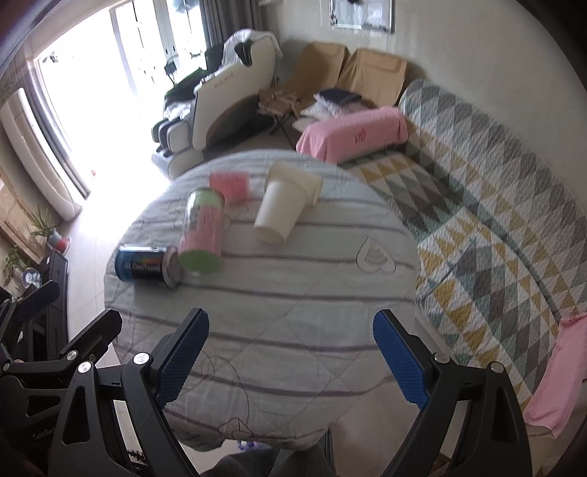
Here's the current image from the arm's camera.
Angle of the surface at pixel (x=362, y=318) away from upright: 90 deg
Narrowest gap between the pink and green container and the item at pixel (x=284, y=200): 0.051 metres
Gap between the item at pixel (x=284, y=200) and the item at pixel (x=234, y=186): 0.052 metres
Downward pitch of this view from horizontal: 54 deg
